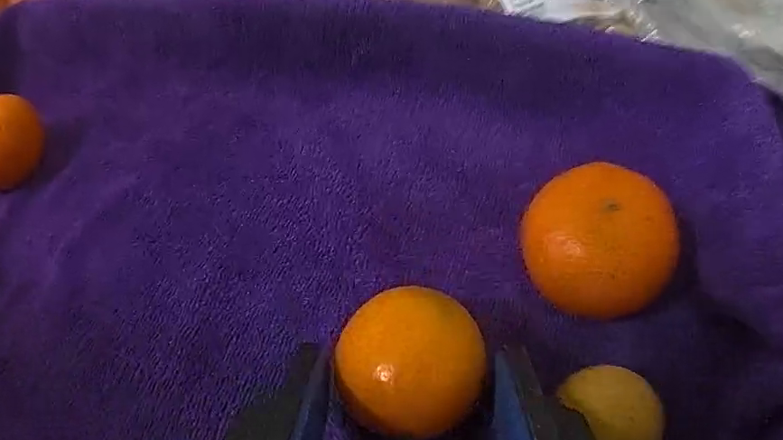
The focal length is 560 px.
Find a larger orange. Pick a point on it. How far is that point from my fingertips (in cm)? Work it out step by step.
Where the fingertips would meet: pixel (414, 372), depth ~ 12.9 cm
Larger orange: pixel (597, 234), depth ~ 12.8 cm
Forward = object depth - fingertip depth = 12.8 - 12.9 = -0.1 cm
Right of the fingertips ~ 4.4 cm
Down from the fingertips ~ -3.3 cm
Straight-line distance = sqrt(forward**2 + right**2 + down**2) = sqrt((-0.1)**2 + 4.4**2 + (-3.3)**2) = 5.5 cm
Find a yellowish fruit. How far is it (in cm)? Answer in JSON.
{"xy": [622, 409], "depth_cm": 10.6}
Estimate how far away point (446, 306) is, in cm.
11.6
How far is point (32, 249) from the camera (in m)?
0.162
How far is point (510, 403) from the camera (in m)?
0.100
